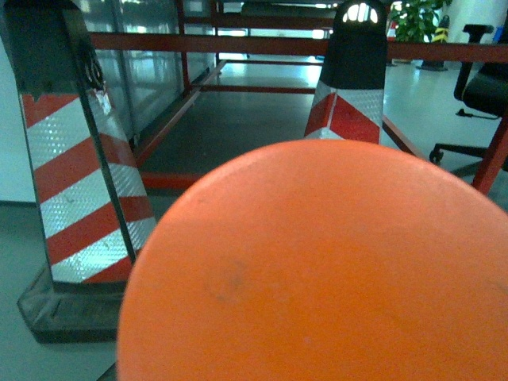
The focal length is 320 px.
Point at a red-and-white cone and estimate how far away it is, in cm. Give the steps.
Pixel: (346, 111)
Endpoints: (323, 67), (384, 72)
Size in pixels = sqrt((384 - 323)**2 + (72 - 67)**2) = 61 px
Actual size ~ 11.5 cm
Distance from the camera = focal length * actual size / size in pixels = 320 * 11.5 / 61 = 60.3 cm
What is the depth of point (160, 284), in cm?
7.4
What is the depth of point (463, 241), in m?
0.075
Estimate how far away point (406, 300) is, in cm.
7.0
